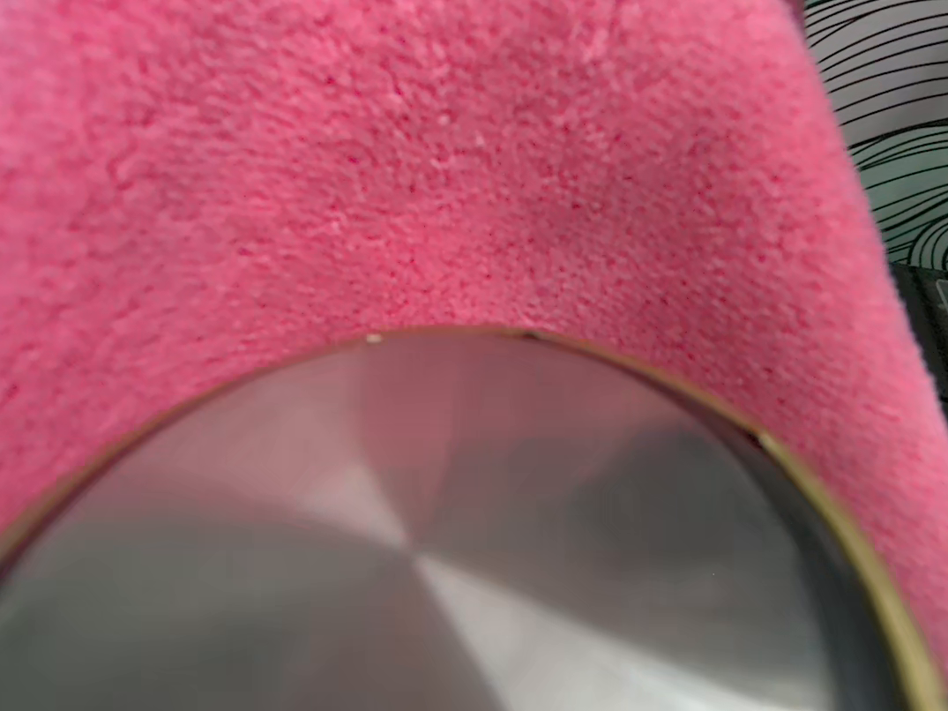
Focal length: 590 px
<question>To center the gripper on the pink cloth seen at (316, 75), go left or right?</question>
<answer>Left.</answer>
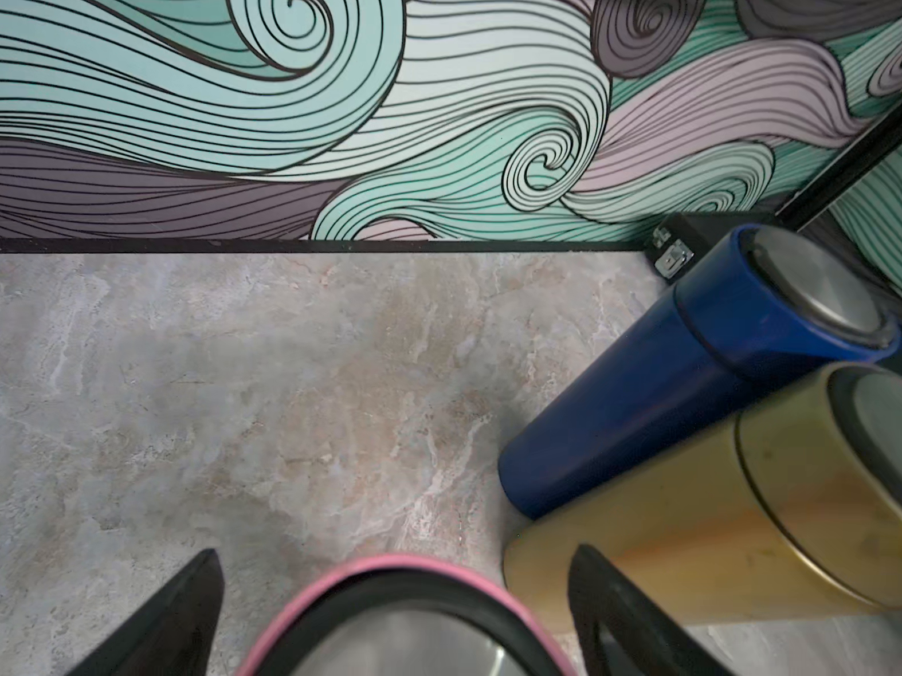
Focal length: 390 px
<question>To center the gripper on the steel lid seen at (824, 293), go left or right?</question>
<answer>Right.</answer>
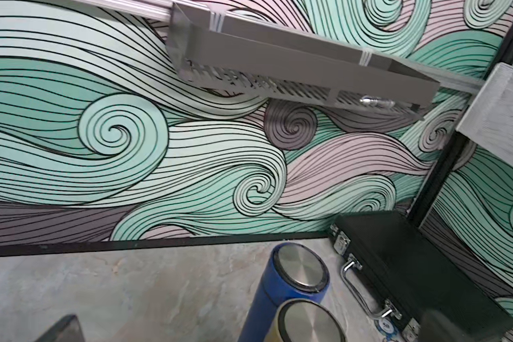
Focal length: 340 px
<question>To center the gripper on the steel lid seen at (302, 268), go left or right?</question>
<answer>Right.</answer>
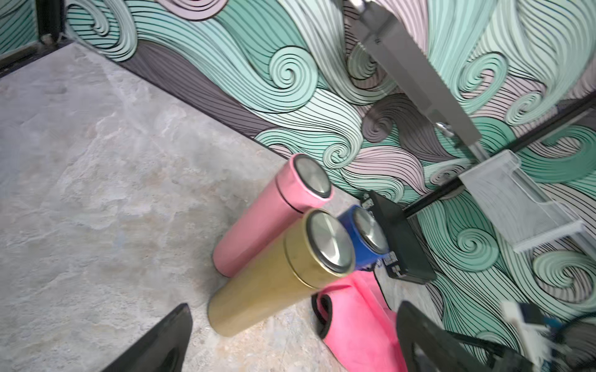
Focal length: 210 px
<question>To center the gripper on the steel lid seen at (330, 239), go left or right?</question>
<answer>Right.</answer>
